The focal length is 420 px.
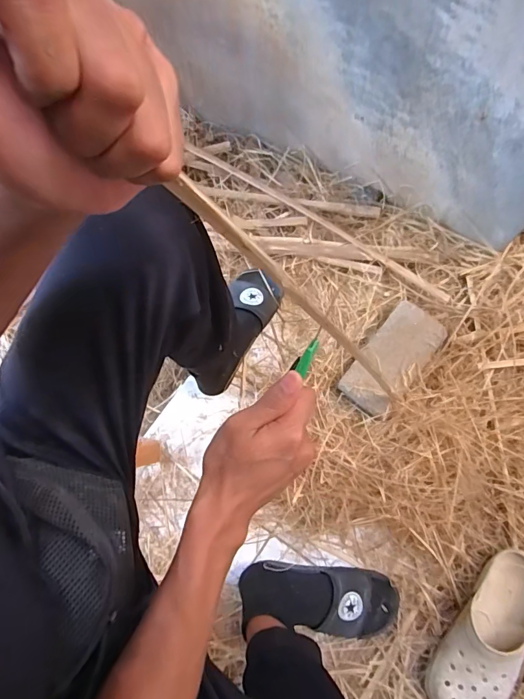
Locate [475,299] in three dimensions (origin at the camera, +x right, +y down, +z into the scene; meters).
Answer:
(0.424, -0.093, 0.811)

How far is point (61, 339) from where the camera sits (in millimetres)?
384

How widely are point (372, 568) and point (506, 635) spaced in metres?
0.216

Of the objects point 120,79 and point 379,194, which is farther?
point 379,194

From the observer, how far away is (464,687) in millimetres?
573

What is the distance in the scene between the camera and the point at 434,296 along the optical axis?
81.9cm

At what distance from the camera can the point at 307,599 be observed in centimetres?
64.0

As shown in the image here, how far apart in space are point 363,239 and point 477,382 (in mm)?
367

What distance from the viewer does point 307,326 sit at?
0.846 meters

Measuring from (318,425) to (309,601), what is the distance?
11.37 inches

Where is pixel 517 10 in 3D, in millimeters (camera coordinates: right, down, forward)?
(307, -400, 512)

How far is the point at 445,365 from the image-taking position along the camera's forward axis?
0.766 m

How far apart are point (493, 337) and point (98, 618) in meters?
0.746

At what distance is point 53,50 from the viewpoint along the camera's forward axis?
124 mm

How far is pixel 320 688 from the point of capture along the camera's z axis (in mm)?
449

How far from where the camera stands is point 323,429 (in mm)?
742

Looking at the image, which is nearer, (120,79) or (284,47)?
(120,79)

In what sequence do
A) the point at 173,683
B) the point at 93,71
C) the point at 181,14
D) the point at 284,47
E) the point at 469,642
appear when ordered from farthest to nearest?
1. the point at 181,14
2. the point at 284,47
3. the point at 469,642
4. the point at 173,683
5. the point at 93,71

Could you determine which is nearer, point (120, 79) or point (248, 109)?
point (120, 79)

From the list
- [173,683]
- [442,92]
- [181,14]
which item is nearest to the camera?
[173,683]

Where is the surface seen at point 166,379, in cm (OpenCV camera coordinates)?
(-19.1, 6.8, 85.2)

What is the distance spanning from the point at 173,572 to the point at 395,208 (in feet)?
2.674

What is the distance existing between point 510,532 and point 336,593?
1.006 ft
